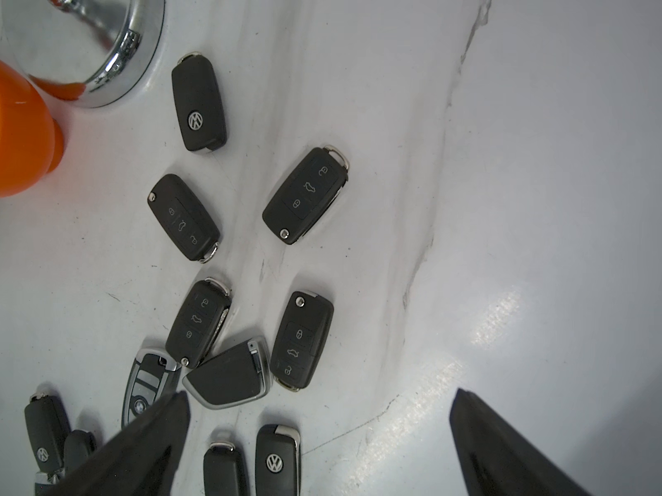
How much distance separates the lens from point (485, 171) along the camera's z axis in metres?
0.183

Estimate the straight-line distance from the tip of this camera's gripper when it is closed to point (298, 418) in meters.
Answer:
0.143

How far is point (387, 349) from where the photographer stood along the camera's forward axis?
0.200 m

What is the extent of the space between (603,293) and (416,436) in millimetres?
145

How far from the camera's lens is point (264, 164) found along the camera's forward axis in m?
0.213

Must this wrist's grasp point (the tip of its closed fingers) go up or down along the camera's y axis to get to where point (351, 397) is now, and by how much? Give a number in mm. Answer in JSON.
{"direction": "down", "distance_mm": 52}

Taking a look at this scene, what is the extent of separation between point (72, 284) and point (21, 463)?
19.5 cm

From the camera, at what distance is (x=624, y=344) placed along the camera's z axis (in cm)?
17.2

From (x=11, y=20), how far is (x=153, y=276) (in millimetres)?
237

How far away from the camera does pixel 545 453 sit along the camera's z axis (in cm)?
18.2

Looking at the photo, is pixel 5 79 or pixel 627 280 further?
pixel 5 79

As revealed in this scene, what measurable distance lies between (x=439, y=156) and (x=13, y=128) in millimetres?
304

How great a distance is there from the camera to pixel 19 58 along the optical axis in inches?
8.92

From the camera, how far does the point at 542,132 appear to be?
17.6cm

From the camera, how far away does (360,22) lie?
0.194m

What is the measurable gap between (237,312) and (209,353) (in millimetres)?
43

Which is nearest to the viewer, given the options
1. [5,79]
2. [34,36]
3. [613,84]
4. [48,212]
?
[613,84]

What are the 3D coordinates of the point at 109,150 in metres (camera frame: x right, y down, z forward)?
(-0.198, -0.081, 0.240)

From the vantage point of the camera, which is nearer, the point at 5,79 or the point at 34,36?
the point at 5,79

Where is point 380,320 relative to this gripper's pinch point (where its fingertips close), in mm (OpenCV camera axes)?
(38, -2, 105)

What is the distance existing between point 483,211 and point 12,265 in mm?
433

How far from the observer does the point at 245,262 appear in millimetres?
219

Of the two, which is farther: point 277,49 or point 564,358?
point 277,49

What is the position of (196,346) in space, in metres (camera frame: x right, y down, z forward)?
(-0.105, 0.071, 0.212)

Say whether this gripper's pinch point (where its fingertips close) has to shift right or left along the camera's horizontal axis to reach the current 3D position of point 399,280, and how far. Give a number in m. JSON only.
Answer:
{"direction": "right", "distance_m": 0.050}

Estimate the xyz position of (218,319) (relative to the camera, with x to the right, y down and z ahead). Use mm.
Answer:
(-87, 51, 210)

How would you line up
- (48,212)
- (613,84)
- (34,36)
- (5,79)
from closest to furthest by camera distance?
(613,84) → (5,79) → (34,36) → (48,212)
